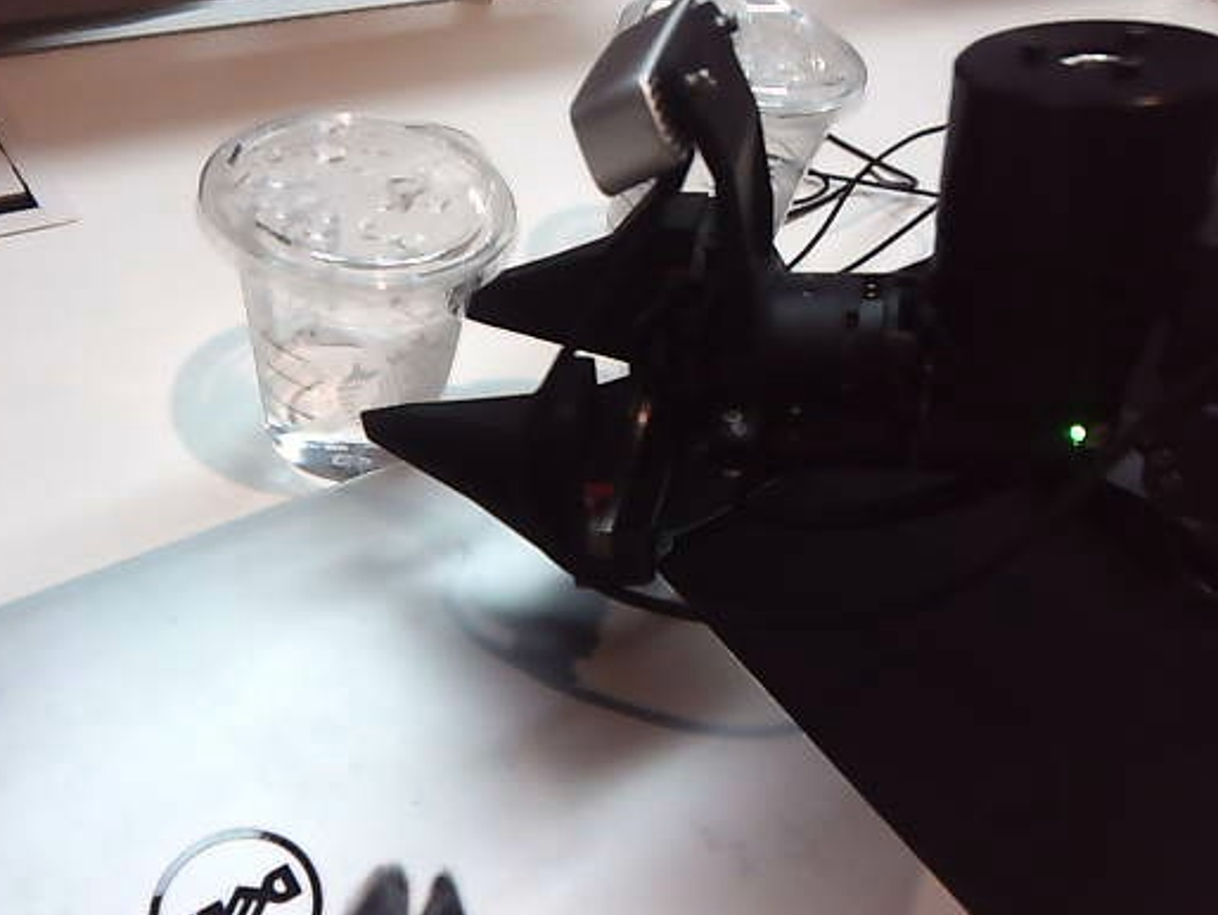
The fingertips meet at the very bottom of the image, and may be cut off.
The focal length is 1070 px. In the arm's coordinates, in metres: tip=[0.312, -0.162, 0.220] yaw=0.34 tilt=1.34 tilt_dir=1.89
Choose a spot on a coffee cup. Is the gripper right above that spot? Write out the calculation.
Coffee cup: pixel (354, 292)
Spot straight below the gripper: below the picture
Error right in the picture ≈ -0.034 m
Error up in the picture ≈ 0.219 m
Picture right, in the arm's axes = (cos(yaw), sin(yaw)) = (cos(0.34), sin(0.34)) = (0.943, 0.333)
Picture up, in the arm's axes = (-sin(yaw), cos(yaw)) = (-0.333, 0.943)
Move = error right × picture right + error up × picture up = -0.034 × (0.943, 0.333) + 0.219 × (-0.333, 0.943) = (-0.105, 0.195) m
New position = tip + move = (0.312, -0.162) + (-0.105, 0.195) = (0.207, 0.033) m
Length of the move = √((-0.105)² + 0.195²) = 0.221 m
Lined up (within 0.02 m)? 0.221 ≥ 0.02, so no
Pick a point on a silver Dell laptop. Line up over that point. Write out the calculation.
Silver Dell laptop: pixel (100, 811)
Spot straight below the gripper: below the picture
Error right in the picture ≈ -0.081 m
Error up in the picture ≈ 0.100 m
Picture right, in the arm's axes = (cos(yaw), sin(yaw)) = (cos(0.34), sin(0.34)) = (0.943, 0.333)
Picture up, in the arm's axes = (-sin(yaw), cos(yaw)) = (-0.333, 0.943)
Move = error right × picture right + error up × picture up = -0.081 × (0.943, 0.333) + 0.100 × (-0.333, 0.943) = (-0.110, 0.067) m
New position = tip + move = (0.312, -0.162) + (-0.110, 0.067) = (0.202, -0.095) m
Length of the move = √((-0.110)² + 0.067²) = 0.129 m
Lined up before moving (within 0.02 m)? 0.129 ≥ 0.02, so no
